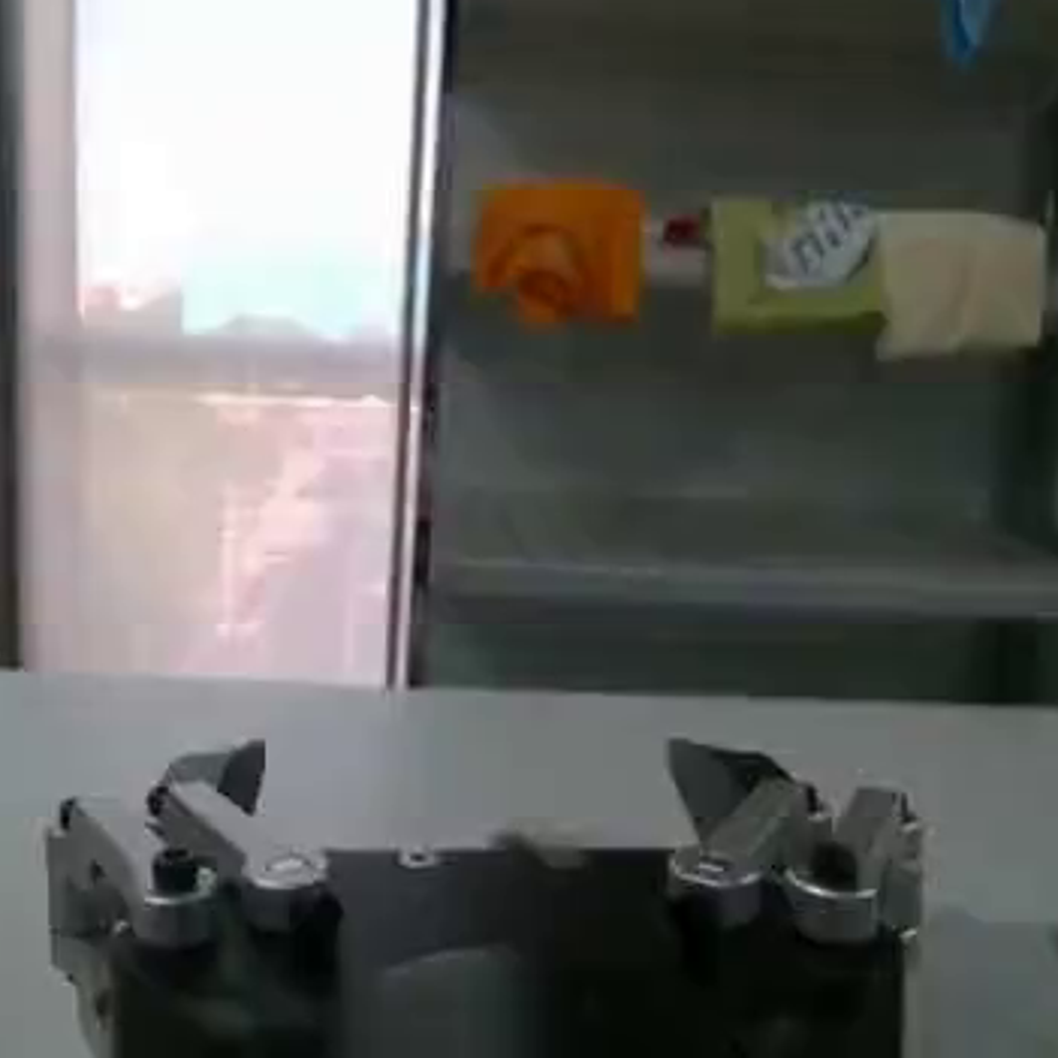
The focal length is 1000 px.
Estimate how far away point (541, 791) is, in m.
0.488
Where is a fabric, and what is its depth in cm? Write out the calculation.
Position in the image: (562, 230)
Endpoints: (474, 253), (640, 253)
Span in pixels = 640 - 474 = 166 px
Real span ≈ 18.1 cm
Depth = focal length × real span / span in pixels = 1000 × 18.1 / 166 = 109.0 cm
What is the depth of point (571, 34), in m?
1.411
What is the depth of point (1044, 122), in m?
1.464
